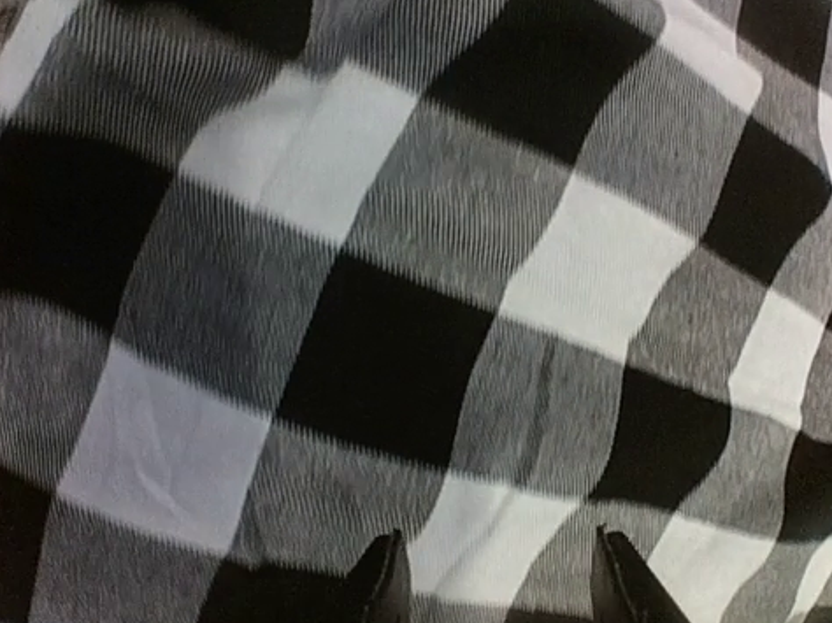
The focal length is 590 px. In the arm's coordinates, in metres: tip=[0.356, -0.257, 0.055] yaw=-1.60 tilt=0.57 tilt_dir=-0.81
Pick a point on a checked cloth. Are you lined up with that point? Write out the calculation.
Checked cloth: pixel (494, 190)
Going straight down, the gripper lands at: (426, 474)
Error right in the picture ~ 0.019 m
Error up in the picture ~ 0.066 m
Picture right, in the arm's axes = (cos(yaw), sin(yaw)) = (cos(-1.60), sin(-1.60)) = (-0.029, -1.000)
Picture up, in the arm's axes = (-sin(yaw), cos(yaw)) = (1.000, -0.029)
Move = error right * picture right + error up * picture up = 0.019 * (-0.029, -1.000) + 0.066 * (1.000, -0.029) = (0.065, -0.021) m
New position = tip + move = (0.356, -0.257) + (0.065, -0.021) = (0.421, -0.278) m
Length of the move = sqrt(0.065**2 + (-0.021)**2) = 0.068 m
Lined up (within 0.02 m)? 0.068 >= 0.02, so no
